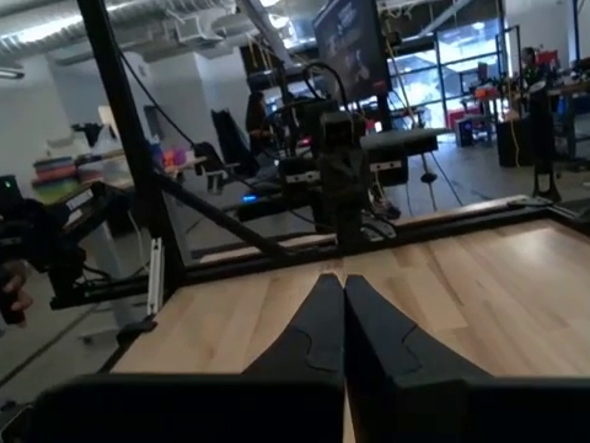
Tell me the distance from the camera to the surface at [331, 281].
About 0.10 meters
Identify the one closer to the camera: the surface at [559, 23] or the surface at [520, 275].
The surface at [520, 275]
depth of the surface at [73, 92]
About 4.50 meters
How far back is the surface at [38, 63] relative to the surface at [552, 167], as seen by the camera?
About 0.85 meters
Depth to the surface at [547, 20], please.
About 4.22 meters
What's the 3D distance the surface at [547, 20] to the surface at [331, 281]?
About 5.38 meters
